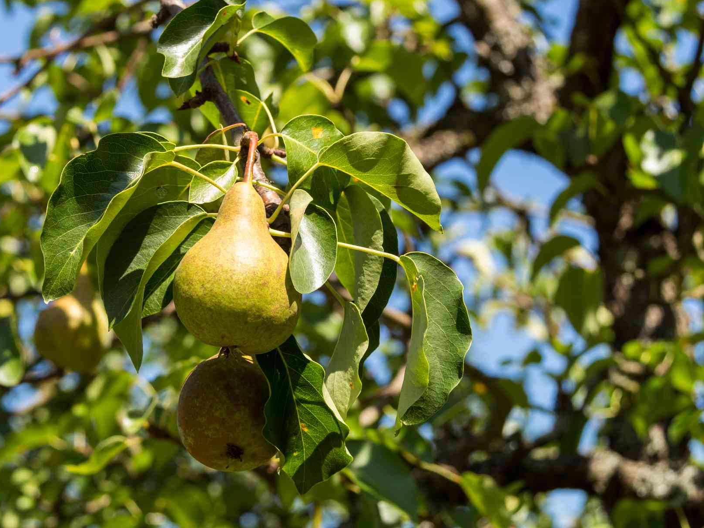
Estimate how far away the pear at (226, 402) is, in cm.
135.2
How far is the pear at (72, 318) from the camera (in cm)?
181.2
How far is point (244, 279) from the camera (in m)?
1.310
